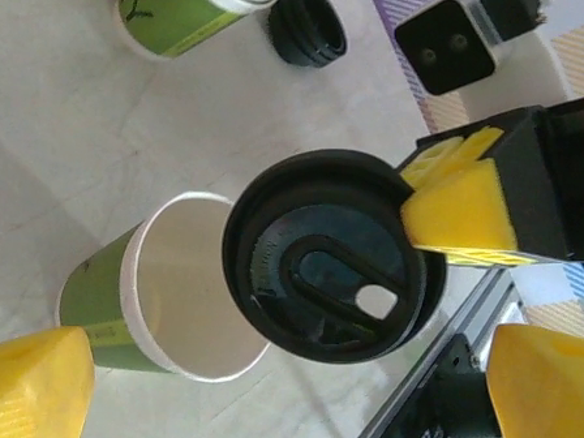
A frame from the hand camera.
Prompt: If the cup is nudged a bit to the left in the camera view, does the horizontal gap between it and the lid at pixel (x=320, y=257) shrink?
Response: no

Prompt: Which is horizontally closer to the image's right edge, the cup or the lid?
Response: the lid

